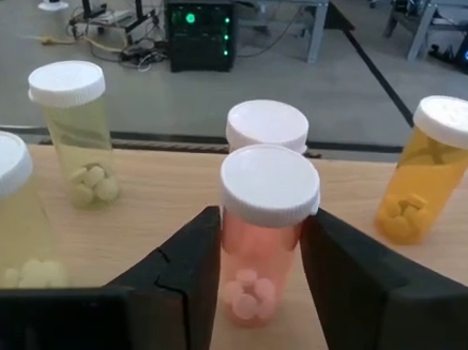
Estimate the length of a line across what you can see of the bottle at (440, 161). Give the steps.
Real size ≈ 6.4 cm
Opposite edges: (409, 243), (464, 101)
Size in pixels = √((464 − 409)² + (243 − 101)²) = 152 px
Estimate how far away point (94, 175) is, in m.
0.148
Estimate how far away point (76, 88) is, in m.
0.123
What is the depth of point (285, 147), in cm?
10.3
